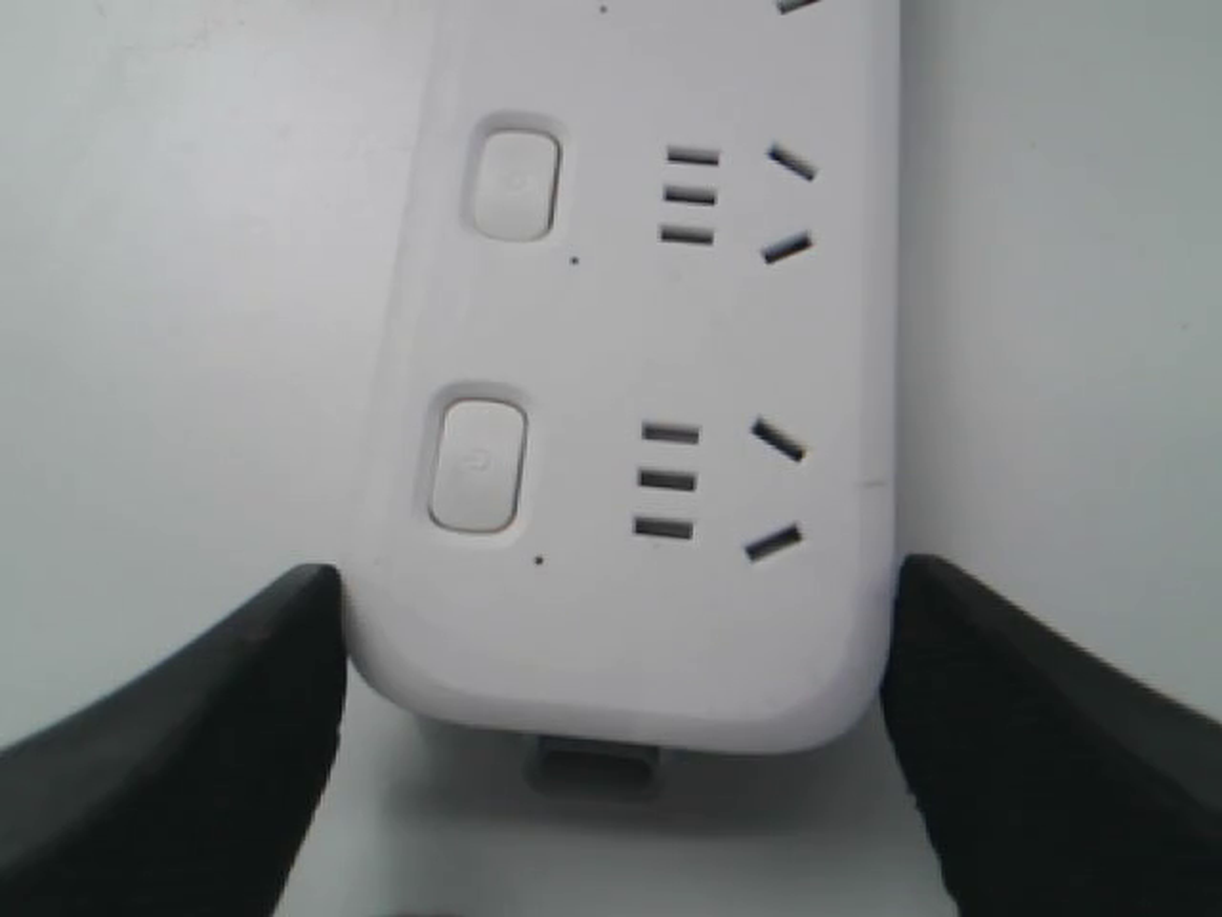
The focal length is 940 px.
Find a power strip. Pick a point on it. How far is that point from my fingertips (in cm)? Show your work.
Where the fingertips would meet: at (620, 666), depth ~ 12.0 cm
Power strip: at (621, 539), depth ~ 10.5 cm
Ahead = object depth - fingertip depth = 10.5 - 12.0 = -1.5 cm
Right of the fingertips ~ 0.0 cm
Down from the fingertips ~ -1.8 cm
Distance = sqrt(ahead**2 + right**2 + down**2) = sqrt((-1.5)**2 + 0.0**2 + (-1.8)**2) = 2.3 cm
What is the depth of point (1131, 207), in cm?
16.5
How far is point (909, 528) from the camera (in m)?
0.147
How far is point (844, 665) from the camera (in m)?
0.103
